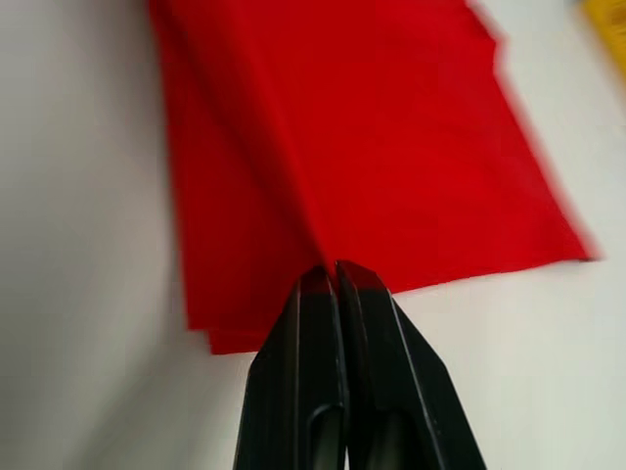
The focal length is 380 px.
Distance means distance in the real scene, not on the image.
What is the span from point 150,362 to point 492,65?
9.92 inches

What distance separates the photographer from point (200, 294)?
98mm

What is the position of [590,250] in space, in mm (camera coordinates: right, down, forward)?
(159, 10, 216)

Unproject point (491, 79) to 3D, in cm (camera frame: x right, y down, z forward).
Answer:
(10.9, -9.3, 23.1)

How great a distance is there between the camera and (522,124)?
9.42 inches

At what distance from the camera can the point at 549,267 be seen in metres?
0.190

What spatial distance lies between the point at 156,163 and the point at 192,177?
0.42 inches

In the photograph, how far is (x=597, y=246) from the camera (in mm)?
222

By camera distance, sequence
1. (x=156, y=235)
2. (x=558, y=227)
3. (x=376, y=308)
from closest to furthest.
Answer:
(x=376, y=308) → (x=156, y=235) → (x=558, y=227)

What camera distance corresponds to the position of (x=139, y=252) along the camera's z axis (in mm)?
96

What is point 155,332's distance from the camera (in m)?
0.091

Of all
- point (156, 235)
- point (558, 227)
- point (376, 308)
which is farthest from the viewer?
point (558, 227)

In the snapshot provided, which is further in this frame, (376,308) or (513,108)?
(513,108)

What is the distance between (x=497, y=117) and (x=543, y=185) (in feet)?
0.152

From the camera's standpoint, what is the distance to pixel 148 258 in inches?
3.81

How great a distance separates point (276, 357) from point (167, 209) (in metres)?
0.059

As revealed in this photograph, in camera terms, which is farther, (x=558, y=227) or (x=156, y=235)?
(x=558, y=227)

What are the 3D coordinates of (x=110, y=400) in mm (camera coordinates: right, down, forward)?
(-44, 36, 82)

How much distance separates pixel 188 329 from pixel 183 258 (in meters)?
0.019

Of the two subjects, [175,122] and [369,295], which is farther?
[175,122]

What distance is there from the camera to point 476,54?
23.2 centimetres

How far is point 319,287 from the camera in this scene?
7.8 centimetres

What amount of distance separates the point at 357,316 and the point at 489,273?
11.7 centimetres
